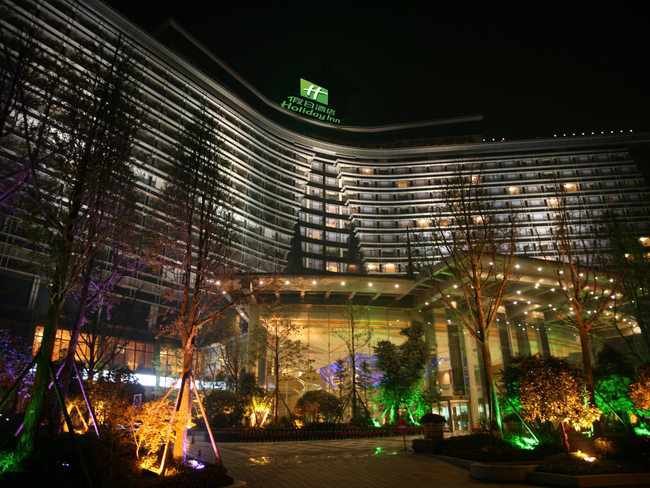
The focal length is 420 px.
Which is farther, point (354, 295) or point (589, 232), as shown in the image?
point (589, 232)

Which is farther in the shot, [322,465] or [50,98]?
[322,465]

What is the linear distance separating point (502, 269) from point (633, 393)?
41.0 feet

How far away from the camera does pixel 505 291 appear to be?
18.5 metres

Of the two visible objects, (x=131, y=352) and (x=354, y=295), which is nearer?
(x=354, y=295)

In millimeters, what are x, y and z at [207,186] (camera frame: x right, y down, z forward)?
(-4315, -2126, 15212)

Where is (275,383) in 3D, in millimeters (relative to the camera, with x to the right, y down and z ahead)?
(-4017, 11187, 33286)

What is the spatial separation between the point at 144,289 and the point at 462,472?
49836mm

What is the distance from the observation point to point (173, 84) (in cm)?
6395

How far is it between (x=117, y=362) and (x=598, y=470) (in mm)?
51997

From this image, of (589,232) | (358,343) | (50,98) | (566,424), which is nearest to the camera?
(50,98)

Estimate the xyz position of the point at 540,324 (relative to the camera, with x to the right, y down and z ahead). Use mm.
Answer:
(19832, 7419, 38930)

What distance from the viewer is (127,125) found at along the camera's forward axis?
45.5 ft

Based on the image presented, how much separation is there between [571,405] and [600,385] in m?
8.27

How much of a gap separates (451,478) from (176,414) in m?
8.51

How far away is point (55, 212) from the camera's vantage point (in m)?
12.4

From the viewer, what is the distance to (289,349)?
3183cm

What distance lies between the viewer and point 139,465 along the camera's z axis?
1008cm

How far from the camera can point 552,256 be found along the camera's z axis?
2960 inches

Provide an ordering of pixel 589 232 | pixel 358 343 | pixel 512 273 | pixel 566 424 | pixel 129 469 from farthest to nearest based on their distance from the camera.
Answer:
pixel 589 232 → pixel 358 343 → pixel 512 273 → pixel 566 424 → pixel 129 469

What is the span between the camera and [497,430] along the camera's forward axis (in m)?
15.2

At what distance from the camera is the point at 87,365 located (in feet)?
112

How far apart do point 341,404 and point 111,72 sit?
2652 cm
